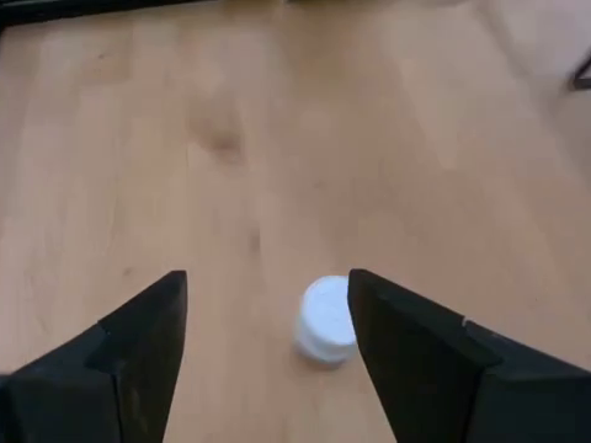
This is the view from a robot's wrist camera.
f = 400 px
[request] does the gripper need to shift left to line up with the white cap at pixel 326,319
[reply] Nope
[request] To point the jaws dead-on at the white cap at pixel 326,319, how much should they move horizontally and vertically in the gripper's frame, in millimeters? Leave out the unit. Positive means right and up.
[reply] (28, -46)
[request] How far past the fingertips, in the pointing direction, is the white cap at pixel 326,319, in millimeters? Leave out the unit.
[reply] 54
